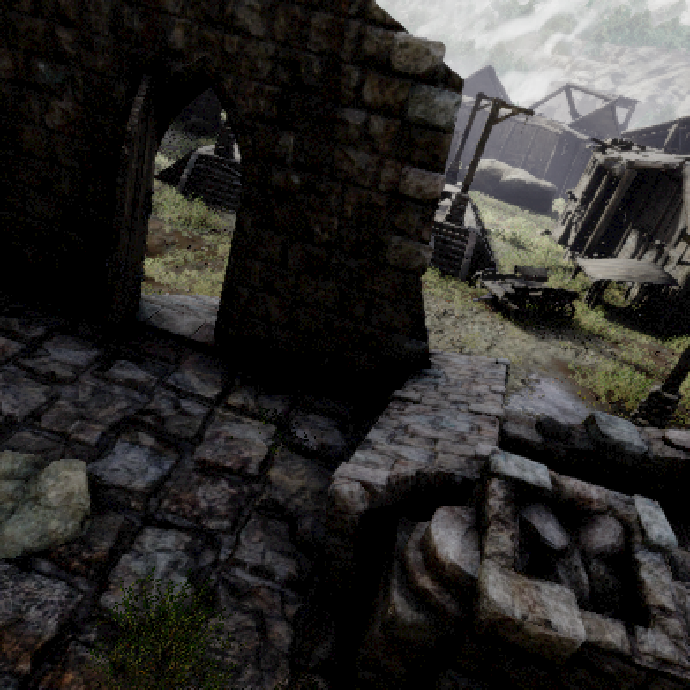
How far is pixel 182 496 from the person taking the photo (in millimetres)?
6145

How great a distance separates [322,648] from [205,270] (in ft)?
43.1

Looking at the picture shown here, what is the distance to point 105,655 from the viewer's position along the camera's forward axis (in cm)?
428

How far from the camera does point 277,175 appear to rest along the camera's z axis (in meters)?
7.77

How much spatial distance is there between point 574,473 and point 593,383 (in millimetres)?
8212

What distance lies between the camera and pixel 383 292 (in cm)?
827

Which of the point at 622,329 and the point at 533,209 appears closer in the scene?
the point at 622,329

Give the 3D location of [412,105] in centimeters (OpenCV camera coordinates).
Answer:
(80, -300, 715)

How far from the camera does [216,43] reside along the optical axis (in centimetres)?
715

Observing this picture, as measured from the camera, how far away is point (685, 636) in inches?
156

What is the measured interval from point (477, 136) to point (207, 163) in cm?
3660

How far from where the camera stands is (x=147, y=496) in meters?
5.98

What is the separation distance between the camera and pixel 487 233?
30779 mm

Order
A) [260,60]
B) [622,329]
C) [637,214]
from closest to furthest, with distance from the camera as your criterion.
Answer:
[260,60] → [622,329] → [637,214]

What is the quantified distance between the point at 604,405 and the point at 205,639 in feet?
44.8

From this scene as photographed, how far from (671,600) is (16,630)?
493cm

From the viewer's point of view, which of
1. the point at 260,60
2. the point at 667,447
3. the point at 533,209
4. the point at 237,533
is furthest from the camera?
the point at 533,209

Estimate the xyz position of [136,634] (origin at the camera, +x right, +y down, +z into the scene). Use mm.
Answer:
(-1740, 2398, 4542)

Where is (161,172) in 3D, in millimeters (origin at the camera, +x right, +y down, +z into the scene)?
(-7899, -7397, 23327)

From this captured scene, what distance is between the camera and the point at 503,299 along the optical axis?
19737 mm

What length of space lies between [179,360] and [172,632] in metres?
4.66

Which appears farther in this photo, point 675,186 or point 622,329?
point 675,186

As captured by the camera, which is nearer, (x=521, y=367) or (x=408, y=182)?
(x=408, y=182)
